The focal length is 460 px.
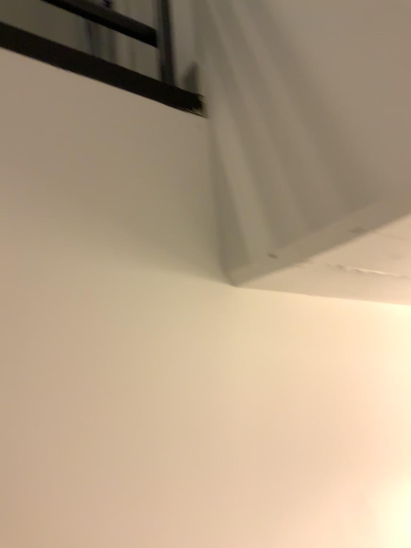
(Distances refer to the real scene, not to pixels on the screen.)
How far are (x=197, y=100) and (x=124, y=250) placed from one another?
1.23 ft

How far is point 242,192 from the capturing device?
0.77m

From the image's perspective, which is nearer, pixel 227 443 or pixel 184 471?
pixel 184 471

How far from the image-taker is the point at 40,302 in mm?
607

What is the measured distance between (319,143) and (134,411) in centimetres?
45

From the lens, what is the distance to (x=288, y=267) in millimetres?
714

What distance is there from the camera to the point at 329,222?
0.62 m

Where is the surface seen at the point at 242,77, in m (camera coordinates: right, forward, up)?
(0.07, 0.82, 0.34)

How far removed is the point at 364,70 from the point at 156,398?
525 millimetres

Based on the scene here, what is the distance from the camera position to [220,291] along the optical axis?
79 cm

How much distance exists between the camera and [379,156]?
57 cm

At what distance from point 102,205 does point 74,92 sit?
199 mm

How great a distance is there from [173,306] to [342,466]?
1.45 ft

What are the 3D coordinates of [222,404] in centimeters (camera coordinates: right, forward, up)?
(3, 72, -22)

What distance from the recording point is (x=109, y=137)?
2.48ft

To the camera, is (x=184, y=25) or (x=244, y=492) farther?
(x=184, y=25)

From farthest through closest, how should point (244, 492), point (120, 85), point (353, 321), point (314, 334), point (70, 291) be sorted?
point (353, 321) → point (314, 334) → point (120, 85) → point (244, 492) → point (70, 291)

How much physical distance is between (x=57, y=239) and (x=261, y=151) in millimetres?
340

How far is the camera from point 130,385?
64 centimetres

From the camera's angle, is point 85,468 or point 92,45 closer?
point 85,468

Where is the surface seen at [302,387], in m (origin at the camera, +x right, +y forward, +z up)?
(0.18, 0.83, -0.22)

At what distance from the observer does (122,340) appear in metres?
0.66

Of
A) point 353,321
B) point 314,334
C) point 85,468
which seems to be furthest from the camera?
point 353,321
